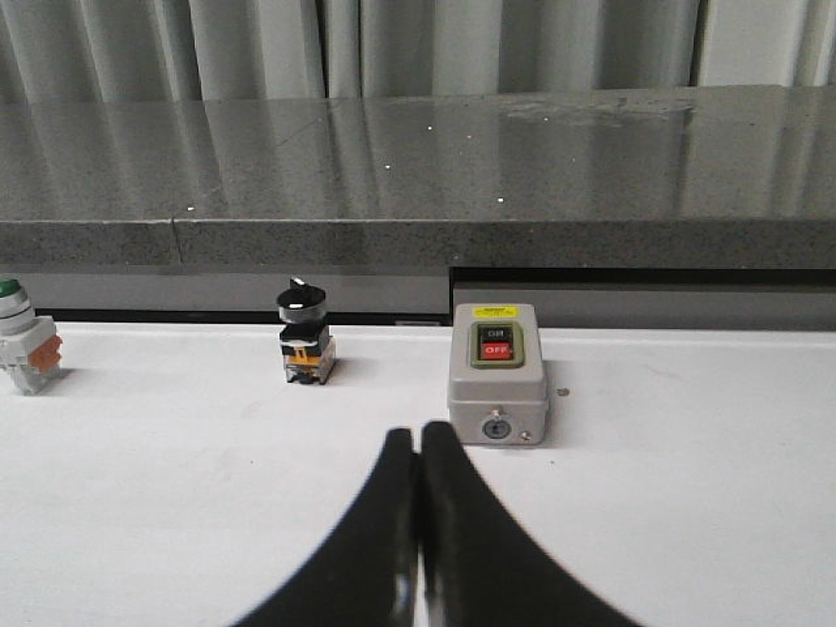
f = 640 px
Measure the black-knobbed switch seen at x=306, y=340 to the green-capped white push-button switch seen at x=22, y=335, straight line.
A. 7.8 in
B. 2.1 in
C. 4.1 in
A.

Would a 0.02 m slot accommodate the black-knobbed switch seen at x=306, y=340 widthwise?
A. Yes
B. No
B.

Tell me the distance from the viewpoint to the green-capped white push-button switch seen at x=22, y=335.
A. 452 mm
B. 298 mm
A.

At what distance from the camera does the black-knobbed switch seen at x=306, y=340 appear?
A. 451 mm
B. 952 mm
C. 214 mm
A.

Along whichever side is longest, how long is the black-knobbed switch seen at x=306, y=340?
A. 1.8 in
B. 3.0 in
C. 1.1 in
B.

